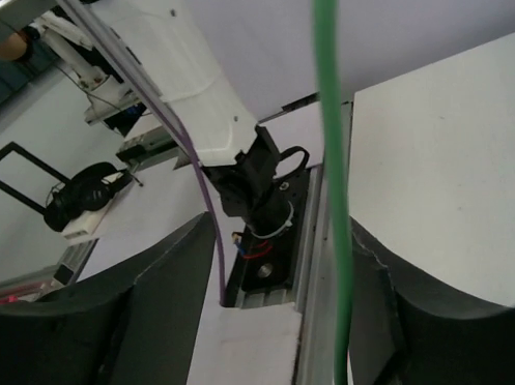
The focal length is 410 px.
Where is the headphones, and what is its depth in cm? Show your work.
Location: (87, 194)
Opposite edges: (73, 177), (97, 210)
Size in pixels = sqrt((97 - 73)^2 + (210 - 177)^2) = 41 px
Physical size: about 9.1 cm
Depth = focal length * physical size / size in pixels = 410 * 9.1 / 41 = 91.0 cm
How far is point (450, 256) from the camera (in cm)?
39.5
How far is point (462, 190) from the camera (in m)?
0.443
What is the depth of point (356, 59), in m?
0.714
